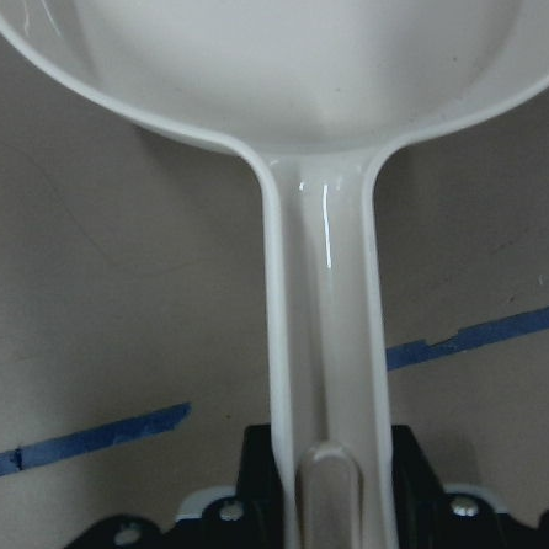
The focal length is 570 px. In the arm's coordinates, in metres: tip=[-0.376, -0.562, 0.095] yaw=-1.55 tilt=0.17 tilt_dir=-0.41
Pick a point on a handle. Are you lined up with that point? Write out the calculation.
Handle: at (328, 371)
Going straight down, the gripper lands at: (328, 461)
Gap right in the image: about 0.000 m
Gap up in the image: about 0.027 m
Image right, in the arm's axes = (cos(yaw), sin(yaw)) = (cos(-1.55), sin(-1.55)) = (0.021, -1.000)
Image up, in the arm's axes = (-sin(yaw), cos(yaw)) = (1.000, 0.021)
Move = gap right * image right + gap up * image up = 0.000 * (0.021, -1.000) + 0.027 * (1.000, 0.021) = (0.027, 0.001) m
Target = tip + move = (-0.376, -0.562) + (0.027, 0.001) = (-0.349, -0.561) m
Distance to move = sqrt(0.027^2 + 0.001^2) = 0.027 m
Lined up (within 0.02 m)? 0.027 >= 0.02, so no
